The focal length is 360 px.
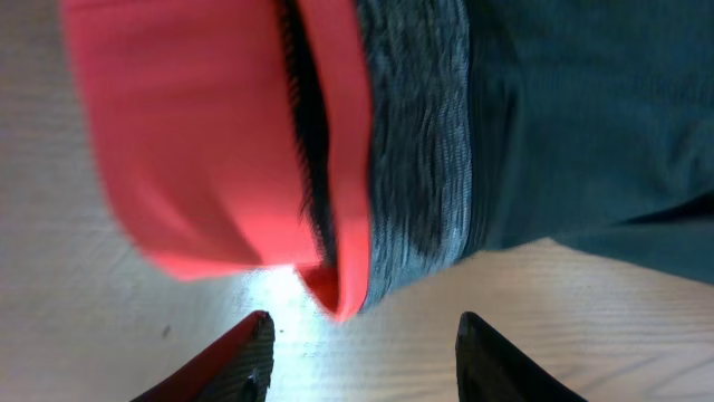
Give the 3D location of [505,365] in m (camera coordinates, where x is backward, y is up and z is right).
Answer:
(-0.066, -0.030, 0.027)

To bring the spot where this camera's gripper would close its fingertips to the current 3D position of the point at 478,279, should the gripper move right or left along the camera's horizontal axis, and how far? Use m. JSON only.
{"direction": "right", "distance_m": 0.061}

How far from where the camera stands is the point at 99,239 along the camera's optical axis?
0.122 meters

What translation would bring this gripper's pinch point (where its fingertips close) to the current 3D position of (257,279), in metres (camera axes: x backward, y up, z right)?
(-0.051, 0.002, -0.041)

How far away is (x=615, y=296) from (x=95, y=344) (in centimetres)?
27.8

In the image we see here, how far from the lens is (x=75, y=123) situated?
105 mm

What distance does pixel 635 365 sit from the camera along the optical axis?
0.907ft

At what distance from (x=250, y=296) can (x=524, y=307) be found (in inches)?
5.95

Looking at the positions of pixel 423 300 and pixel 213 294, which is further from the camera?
pixel 423 300

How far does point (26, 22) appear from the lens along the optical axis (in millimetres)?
93

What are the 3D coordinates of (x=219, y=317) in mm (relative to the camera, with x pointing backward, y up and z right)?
(-149, -48, -58)

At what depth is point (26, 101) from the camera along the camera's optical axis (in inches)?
3.93

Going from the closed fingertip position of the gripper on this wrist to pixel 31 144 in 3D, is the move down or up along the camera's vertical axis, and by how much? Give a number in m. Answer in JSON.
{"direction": "up", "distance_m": 0.050}

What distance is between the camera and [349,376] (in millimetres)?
188

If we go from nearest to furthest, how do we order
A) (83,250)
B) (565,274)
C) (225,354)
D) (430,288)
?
(225,354), (83,250), (430,288), (565,274)

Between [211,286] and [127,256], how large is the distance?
31mm

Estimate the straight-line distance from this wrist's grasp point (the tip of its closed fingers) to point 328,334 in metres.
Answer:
0.082

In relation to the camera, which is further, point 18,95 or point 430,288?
point 430,288

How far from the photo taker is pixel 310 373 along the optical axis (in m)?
0.179

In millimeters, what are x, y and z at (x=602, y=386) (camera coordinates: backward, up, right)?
(-276, -142, 187)

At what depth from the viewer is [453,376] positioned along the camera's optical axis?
214 millimetres

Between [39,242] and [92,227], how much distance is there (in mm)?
16

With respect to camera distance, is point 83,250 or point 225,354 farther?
point 83,250

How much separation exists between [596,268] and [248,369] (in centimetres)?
20.6

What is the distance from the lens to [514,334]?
0.699 feet

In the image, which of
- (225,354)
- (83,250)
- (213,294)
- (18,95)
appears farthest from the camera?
(213,294)

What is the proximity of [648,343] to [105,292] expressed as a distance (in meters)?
0.345
